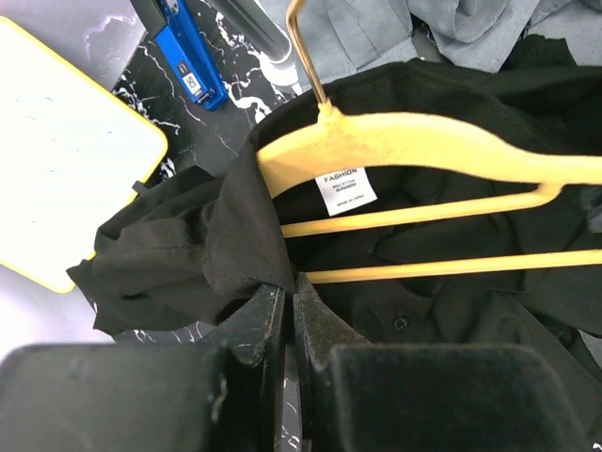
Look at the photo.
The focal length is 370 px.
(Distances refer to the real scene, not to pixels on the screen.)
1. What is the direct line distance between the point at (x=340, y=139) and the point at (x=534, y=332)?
Best guess: 0.222 metres.
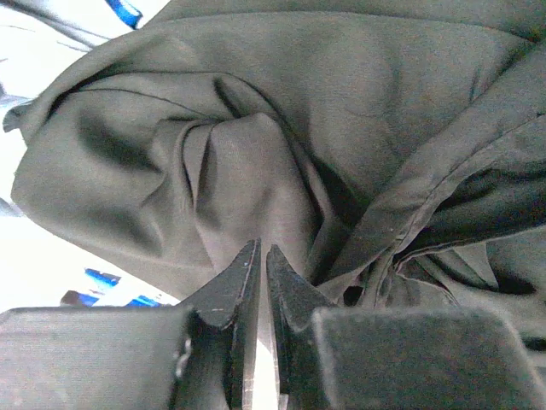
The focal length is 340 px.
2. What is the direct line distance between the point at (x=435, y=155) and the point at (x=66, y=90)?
Best guess: 0.181 metres.
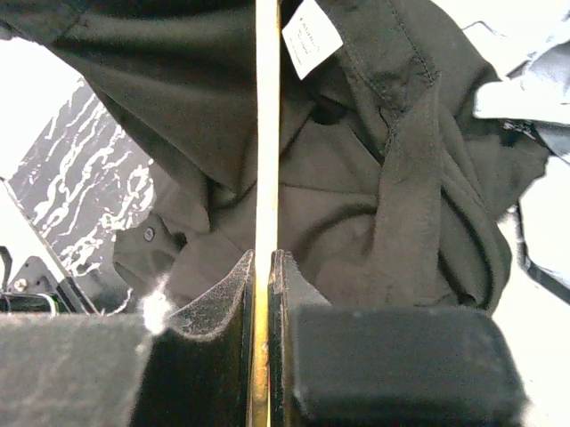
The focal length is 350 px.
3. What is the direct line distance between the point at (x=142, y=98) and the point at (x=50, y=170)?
Best guess: 0.448 metres.
